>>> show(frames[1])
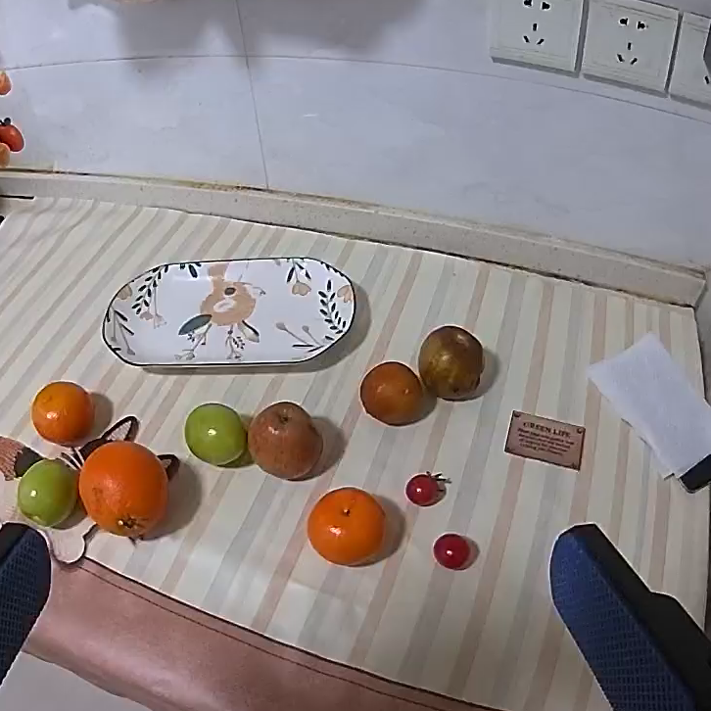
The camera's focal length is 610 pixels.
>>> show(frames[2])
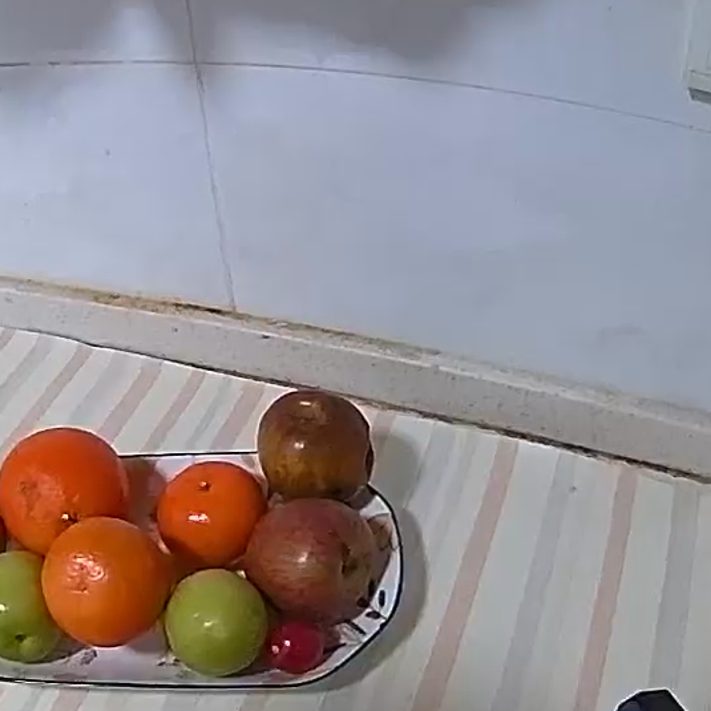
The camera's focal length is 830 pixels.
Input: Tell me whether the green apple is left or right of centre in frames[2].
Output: Left.
